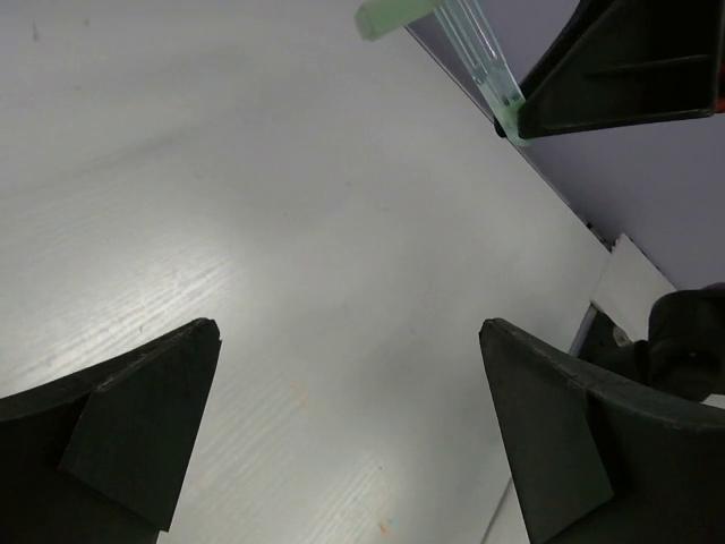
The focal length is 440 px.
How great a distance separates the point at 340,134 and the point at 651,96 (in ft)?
1.00

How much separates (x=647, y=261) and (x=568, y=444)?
683 mm

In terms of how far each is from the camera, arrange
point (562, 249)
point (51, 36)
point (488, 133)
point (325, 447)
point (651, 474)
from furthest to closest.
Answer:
point (488, 133), point (562, 249), point (51, 36), point (325, 447), point (651, 474)

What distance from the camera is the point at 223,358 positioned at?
29.3 cm

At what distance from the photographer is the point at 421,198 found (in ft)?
1.54

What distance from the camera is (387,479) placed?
31.0 centimetres

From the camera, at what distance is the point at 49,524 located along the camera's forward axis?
75mm

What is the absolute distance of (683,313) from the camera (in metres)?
0.38

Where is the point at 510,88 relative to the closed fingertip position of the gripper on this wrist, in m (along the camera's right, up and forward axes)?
(0.071, 0.101, 0.048)

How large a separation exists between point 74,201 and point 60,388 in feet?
0.83

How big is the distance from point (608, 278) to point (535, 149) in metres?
0.22

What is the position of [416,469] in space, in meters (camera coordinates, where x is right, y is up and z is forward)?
(0.037, -0.141, 0.325)

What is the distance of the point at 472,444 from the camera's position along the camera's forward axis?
36.0cm

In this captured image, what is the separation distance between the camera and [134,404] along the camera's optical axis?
3.84 inches

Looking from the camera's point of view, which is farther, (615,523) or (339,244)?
(339,244)

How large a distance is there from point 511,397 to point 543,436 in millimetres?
22

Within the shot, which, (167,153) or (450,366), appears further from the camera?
(450,366)

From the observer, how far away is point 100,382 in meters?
0.09

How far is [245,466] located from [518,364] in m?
0.21

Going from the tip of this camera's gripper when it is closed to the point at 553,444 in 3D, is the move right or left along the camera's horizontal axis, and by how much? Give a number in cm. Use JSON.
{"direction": "right", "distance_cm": 4.6}

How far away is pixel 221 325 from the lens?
0.30 meters

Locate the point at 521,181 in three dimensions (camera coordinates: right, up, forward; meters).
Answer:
(0.208, 0.128, 0.589)

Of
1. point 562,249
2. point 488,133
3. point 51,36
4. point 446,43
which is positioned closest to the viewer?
point 51,36

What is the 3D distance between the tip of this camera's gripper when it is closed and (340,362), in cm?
19.1

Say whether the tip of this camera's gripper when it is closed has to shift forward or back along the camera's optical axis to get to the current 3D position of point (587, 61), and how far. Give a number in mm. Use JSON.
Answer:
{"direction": "forward", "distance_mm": 42}

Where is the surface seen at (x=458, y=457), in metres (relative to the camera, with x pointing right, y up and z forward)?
(0.073, -0.141, 0.347)
